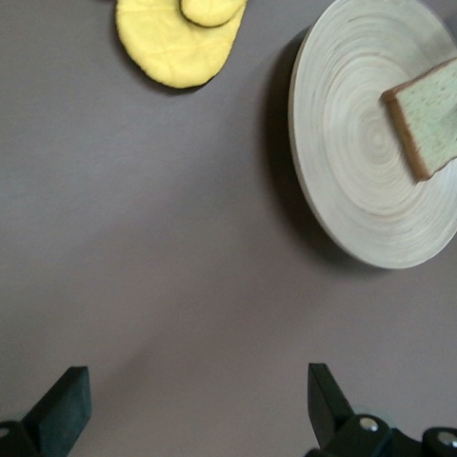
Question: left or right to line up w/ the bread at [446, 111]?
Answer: right

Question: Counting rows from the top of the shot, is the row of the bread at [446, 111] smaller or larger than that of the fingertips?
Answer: smaller

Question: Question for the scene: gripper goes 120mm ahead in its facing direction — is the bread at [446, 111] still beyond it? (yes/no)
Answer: yes

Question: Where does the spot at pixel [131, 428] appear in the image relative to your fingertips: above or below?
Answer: below

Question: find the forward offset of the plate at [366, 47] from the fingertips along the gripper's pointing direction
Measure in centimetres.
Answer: 25.3cm

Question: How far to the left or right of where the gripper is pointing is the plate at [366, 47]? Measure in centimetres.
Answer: 16.3cm to the right

